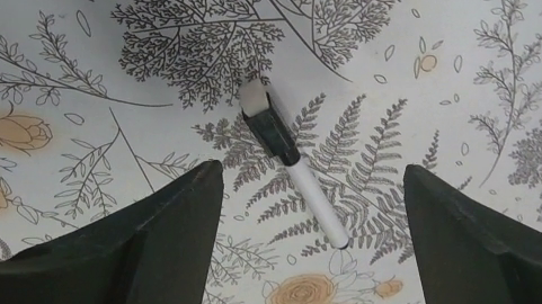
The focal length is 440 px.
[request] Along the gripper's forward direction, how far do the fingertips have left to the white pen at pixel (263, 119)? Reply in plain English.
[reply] The forward offset of the white pen at pixel (263, 119) from the gripper's fingertips along the gripper's axis is 0.025 m.
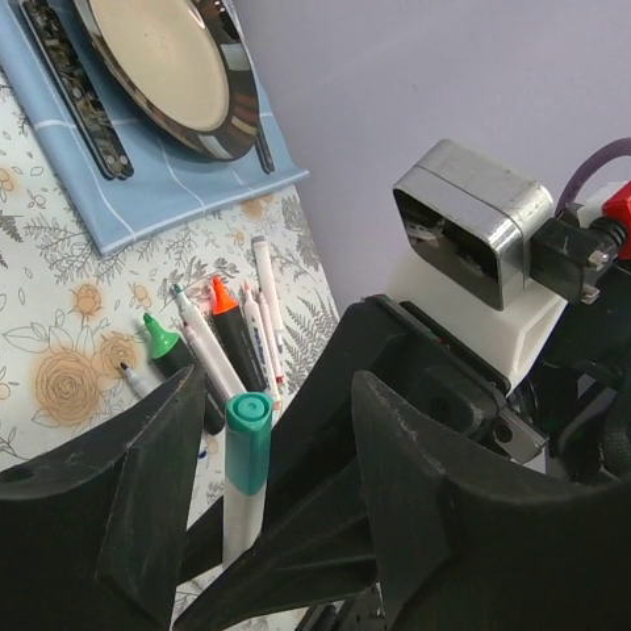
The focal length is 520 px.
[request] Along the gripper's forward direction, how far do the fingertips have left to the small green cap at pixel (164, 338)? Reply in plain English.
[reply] The forward offset of the small green cap at pixel (164, 338) from the gripper's fingertips along the gripper's axis is 0.126 m.
